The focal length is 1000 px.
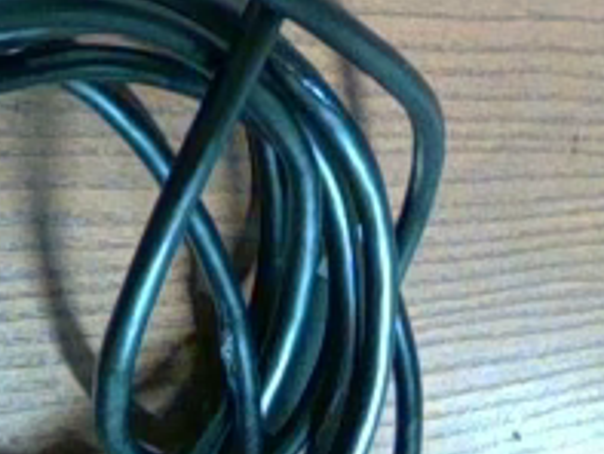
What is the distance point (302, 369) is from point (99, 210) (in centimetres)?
4.0

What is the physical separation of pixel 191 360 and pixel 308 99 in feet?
0.16

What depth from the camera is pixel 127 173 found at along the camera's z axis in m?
0.15

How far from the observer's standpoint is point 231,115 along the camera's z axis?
5.07 inches

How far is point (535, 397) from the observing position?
0.23 m

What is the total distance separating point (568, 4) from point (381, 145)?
54 millimetres

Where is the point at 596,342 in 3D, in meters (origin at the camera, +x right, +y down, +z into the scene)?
(0.065, 0.026, 0.244)

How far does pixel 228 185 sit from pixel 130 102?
23 mm

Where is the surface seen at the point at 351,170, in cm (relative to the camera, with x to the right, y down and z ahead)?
(0.6, -0.8, 15.0)

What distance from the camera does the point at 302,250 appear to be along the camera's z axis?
0.15 metres

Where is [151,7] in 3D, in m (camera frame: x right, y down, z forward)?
(-0.019, -0.028, 0.124)

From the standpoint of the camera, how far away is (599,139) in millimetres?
225

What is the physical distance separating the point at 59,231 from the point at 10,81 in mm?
32

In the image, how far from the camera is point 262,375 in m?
0.15

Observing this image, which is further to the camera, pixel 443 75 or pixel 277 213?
pixel 443 75

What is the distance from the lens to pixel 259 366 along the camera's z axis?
15.6 centimetres

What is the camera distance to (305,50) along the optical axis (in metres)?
0.17

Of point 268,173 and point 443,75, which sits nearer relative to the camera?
point 268,173

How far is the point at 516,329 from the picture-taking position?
22.4 cm

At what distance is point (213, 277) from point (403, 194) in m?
0.05
